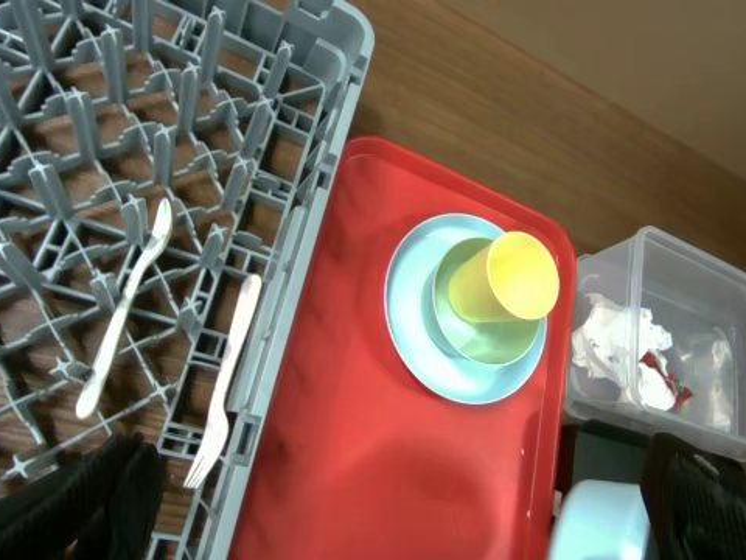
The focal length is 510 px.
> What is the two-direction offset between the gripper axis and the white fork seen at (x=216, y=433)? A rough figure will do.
To line the gripper up with the white fork seen at (x=216, y=433) in its own frame, it should move 13 cm to the left and 18 cm down.
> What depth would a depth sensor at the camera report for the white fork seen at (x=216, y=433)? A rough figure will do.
It's about 35 cm away.
